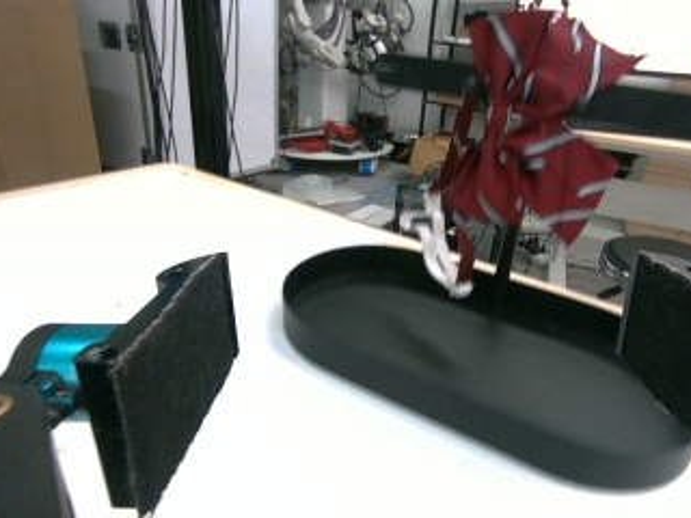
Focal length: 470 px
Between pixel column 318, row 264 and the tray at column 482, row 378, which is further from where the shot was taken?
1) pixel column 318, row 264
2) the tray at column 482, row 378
1
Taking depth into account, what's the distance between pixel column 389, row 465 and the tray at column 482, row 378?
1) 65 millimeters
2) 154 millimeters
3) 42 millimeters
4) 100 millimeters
4
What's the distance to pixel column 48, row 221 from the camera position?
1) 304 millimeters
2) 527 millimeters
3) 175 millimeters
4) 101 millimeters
2
